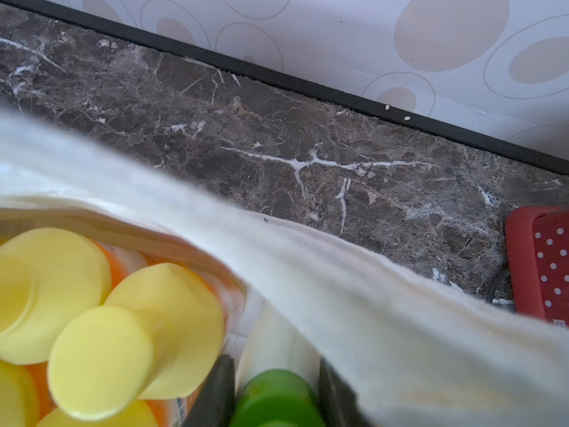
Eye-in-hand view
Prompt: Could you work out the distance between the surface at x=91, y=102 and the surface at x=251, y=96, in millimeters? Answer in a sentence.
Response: The actual distance between the surface at x=91, y=102 and the surface at x=251, y=96 is close to 207 millimeters.

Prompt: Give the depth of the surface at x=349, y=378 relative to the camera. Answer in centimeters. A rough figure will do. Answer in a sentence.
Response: Relative to the camera, the surface at x=349, y=378 sits at a depth of 8 centimeters.

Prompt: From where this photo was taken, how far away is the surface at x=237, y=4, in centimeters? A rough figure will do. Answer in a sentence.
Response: The estimated depth of the surface at x=237, y=4 from the camera is 33 centimeters.

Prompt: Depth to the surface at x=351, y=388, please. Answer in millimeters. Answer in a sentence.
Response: In this image, the depth of the surface at x=351, y=388 is roughly 76 millimeters.

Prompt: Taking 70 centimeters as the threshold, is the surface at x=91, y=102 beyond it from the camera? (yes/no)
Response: No.

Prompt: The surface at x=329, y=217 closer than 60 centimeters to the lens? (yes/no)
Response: Yes.

